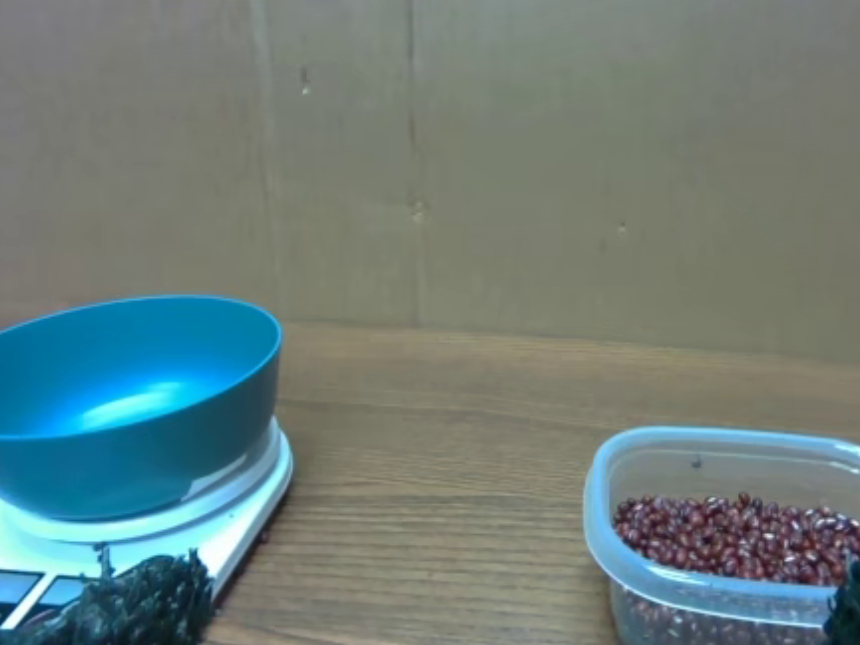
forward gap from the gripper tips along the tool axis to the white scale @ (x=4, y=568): 16.6cm
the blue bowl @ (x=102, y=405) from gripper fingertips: 40.4cm
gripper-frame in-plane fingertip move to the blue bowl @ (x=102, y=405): left 26.5cm, down 12.4cm
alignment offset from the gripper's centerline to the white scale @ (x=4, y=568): left 25.3cm, down 15.2cm
